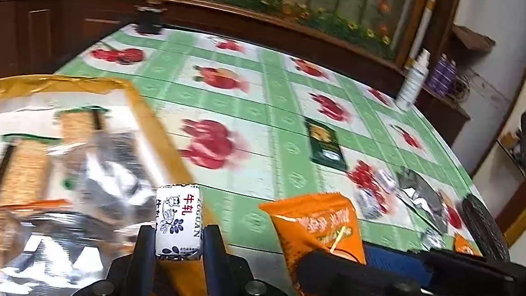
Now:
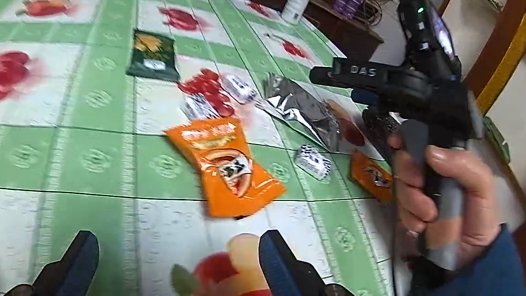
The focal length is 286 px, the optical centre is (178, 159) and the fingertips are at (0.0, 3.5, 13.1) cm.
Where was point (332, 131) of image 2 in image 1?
[443, 217]
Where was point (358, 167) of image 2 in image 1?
[458, 246]
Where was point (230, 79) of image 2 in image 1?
[380, 172]
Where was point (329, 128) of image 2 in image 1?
[441, 215]
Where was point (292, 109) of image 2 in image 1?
[421, 200]
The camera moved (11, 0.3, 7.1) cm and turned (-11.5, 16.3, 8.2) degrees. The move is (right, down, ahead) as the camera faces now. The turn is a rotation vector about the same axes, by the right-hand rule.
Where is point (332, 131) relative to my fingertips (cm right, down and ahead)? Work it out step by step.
Match in image 1: (443, 217)
Lens distortion: too large to triangulate
Depth by eye ≈ 27.8 cm
Right of the camera ≈ 16.9 cm
Down from the camera ≈ -3.1 cm
From the fingertips = (right, down, depth) - fingertips = (16.9, -3.1, 27.8) - (0.0, 3.5, 13.1) = (16.9, -6.6, 14.7) cm
Is that point where the fingertips would close? no
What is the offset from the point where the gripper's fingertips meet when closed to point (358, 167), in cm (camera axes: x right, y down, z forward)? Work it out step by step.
Match in image 1: (458, 246)
Lens distortion: too large to triangulate
Depth by eye ≈ 26.1 cm
Right of the camera ≈ 19.3 cm
Down from the camera ≈ 0.8 cm
From the fingertips = (right, down, depth) - fingertips = (19.3, 0.8, 26.1) - (0.0, 3.5, 13.1) = (19.3, -2.7, 13.0) cm
Is that point where the fingertips would close? no
